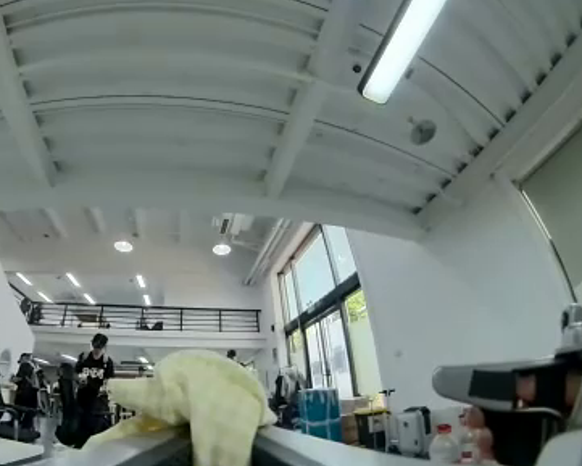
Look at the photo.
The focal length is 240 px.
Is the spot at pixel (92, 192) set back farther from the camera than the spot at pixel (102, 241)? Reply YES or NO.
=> NO
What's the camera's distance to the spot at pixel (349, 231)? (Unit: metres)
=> 4.50 meters
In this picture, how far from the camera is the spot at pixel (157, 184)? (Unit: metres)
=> 1.90 meters
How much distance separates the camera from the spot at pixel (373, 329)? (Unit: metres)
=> 3.56 meters
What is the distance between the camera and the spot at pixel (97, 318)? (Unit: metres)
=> 5.39 meters
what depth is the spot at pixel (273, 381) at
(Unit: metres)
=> 6.27 meters
